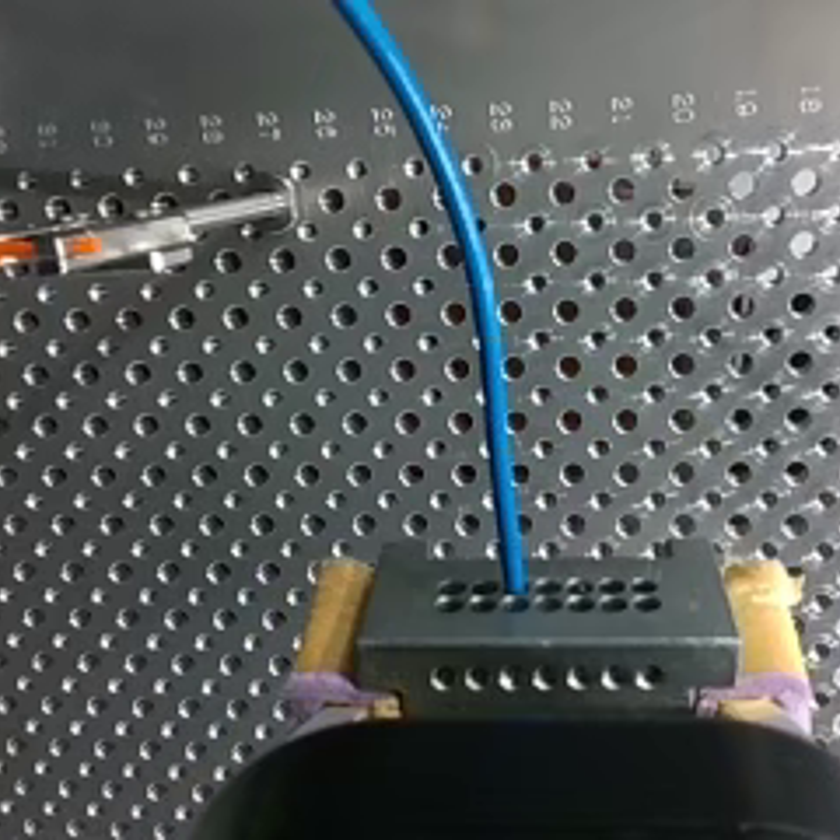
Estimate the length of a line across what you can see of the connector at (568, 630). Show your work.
Actual size ≈ 4.0 cm
Opposite edges: (358, 633), (732, 628)
Apparent size = √((732 - 358)² + (633 - 628)²) = 374 px
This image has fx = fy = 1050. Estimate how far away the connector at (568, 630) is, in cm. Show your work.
Depth = focal length × actual size / apparent size = 1050 × 4.0 / 374 = 11.2 cm
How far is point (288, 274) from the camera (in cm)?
37.4
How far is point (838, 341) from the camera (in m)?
0.360
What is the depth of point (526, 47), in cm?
34.3
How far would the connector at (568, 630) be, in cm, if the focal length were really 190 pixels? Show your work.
Depth = focal length × actual size / apparent size = 190 × 4.0 / 374 = 2.0 cm
